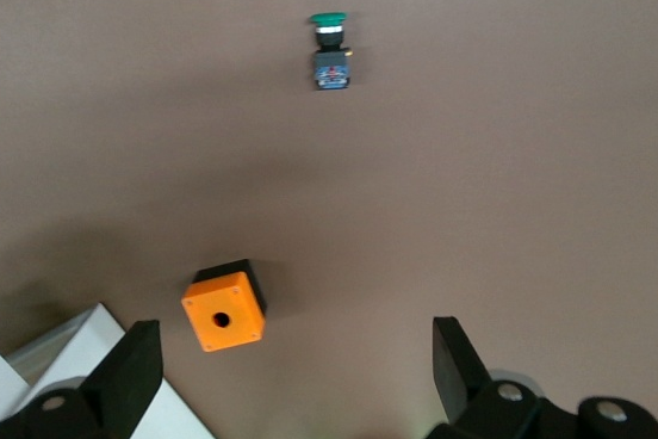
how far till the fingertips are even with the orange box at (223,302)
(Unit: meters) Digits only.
0.363

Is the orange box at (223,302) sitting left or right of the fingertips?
left

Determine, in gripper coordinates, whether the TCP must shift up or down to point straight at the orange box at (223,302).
down

